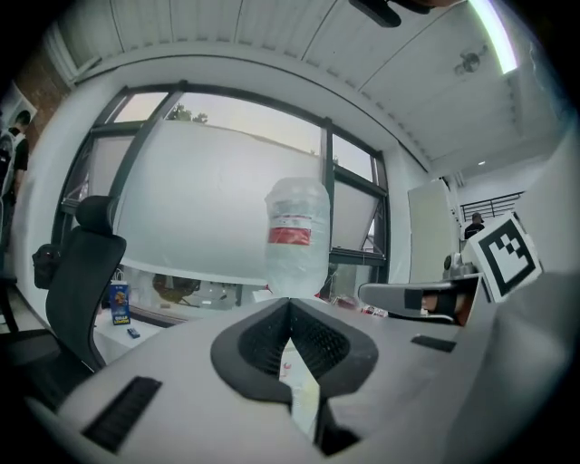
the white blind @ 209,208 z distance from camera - 0.875 m
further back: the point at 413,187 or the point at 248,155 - the point at 413,187
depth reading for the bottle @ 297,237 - 0.440 m
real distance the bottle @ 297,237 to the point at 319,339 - 0.372 m
